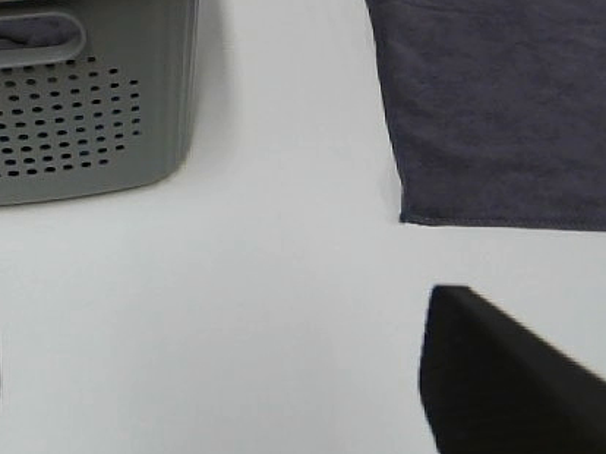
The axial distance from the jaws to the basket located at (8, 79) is 24.5 cm.
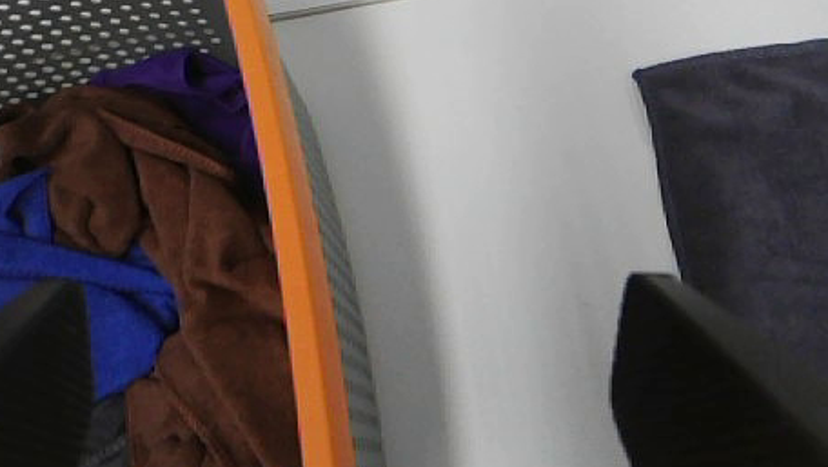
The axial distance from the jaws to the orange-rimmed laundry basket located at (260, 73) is 18.4 cm.
